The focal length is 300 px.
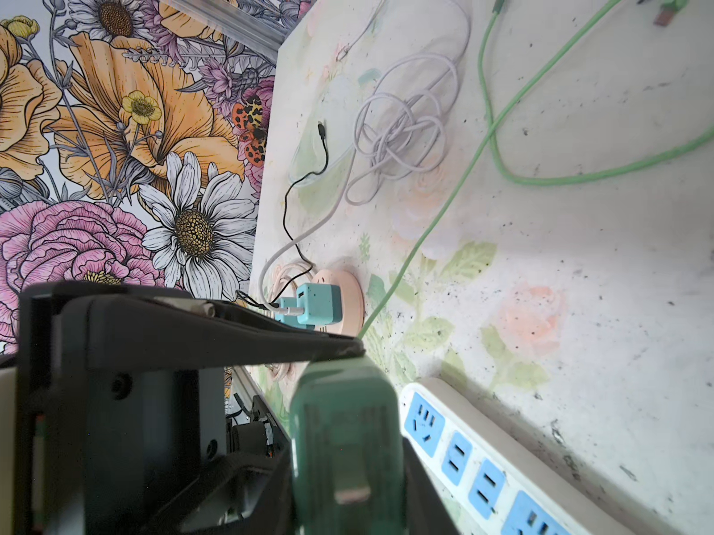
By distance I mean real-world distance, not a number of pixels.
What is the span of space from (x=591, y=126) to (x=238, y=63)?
2.522ft

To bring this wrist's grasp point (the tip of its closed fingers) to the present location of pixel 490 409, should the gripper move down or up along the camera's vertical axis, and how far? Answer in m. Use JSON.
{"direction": "down", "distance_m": 0.046}

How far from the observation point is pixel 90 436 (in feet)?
0.266

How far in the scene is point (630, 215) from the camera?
0.571 ft

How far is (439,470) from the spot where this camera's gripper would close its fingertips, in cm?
16.9

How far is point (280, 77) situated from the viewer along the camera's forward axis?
0.682 meters

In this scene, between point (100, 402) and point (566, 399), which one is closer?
point (100, 402)

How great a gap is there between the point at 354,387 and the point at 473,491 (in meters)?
0.187

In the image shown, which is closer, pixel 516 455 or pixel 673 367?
pixel 673 367

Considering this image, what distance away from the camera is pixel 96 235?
595 mm

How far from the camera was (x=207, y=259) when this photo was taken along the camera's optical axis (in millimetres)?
709

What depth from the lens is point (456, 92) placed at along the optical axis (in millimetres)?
280

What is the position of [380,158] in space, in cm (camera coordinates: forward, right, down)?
(35.5, 2.7, -11.7)

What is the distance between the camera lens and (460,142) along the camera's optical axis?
10.71 inches

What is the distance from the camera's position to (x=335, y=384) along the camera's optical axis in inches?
2.95

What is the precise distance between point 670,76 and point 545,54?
0.078 m

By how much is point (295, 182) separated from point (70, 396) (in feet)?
1.702

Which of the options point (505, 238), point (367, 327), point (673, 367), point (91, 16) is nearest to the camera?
point (673, 367)

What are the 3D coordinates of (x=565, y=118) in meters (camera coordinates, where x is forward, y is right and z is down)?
(0.206, 0.138, -0.092)

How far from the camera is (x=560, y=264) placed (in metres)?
0.199

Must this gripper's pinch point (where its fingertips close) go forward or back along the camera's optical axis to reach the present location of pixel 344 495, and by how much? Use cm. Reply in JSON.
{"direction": "back", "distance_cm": 2.3}

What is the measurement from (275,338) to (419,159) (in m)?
0.259

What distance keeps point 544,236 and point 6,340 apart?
85.5 cm

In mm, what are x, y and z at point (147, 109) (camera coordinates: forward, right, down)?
(630, -440, -309)

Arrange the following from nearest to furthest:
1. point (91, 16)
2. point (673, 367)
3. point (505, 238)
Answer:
point (673, 367), point (505, 238), point (91, 16)

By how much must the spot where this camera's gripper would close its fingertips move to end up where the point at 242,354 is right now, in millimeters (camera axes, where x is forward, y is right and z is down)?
(1, -35, -28)
